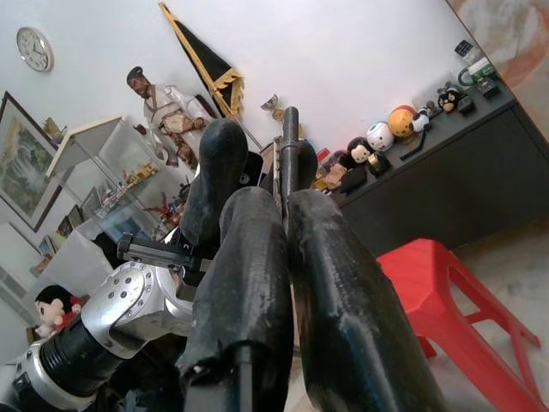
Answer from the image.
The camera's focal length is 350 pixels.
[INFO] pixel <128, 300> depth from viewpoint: 10.0 inches.
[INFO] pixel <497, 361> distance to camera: 27.6 inches.
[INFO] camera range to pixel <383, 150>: 47.0 inches.
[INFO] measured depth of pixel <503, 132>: 33.5 inches.
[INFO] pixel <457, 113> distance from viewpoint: 39.1 inches.
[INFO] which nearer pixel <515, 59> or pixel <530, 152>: Pixel <515, 59>.
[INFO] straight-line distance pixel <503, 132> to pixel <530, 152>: 3.3 inches.
